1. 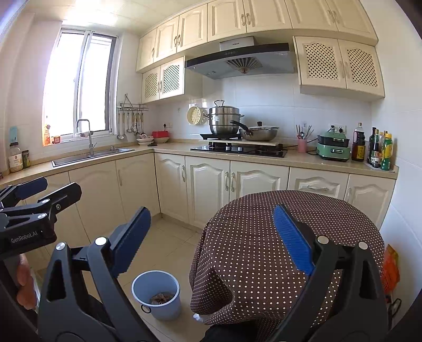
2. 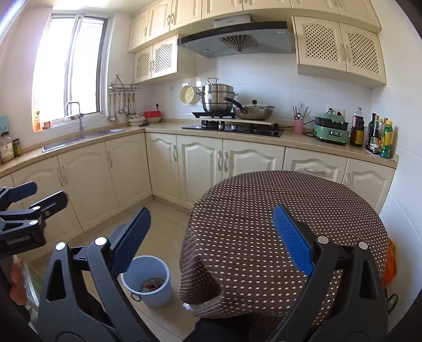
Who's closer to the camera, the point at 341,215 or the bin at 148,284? The point at 341,215.
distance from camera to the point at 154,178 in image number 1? Roughly 157cm.
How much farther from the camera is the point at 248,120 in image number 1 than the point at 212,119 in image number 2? 34cm.
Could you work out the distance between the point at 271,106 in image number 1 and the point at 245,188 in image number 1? Roughly 85cm.
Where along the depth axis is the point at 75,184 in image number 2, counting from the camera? Roughly 89cm.
